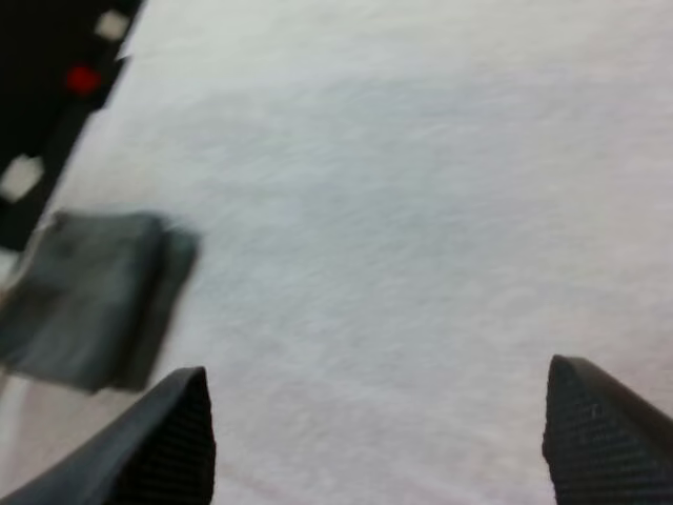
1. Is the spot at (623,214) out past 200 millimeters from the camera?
yes
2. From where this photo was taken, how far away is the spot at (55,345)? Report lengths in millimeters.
Around 556 millimeters.
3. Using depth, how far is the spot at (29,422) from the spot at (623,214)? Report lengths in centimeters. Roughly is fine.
About 55 centimeters apart.
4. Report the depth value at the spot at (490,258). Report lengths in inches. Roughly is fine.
About 18 inches.
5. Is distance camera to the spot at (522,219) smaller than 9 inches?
no
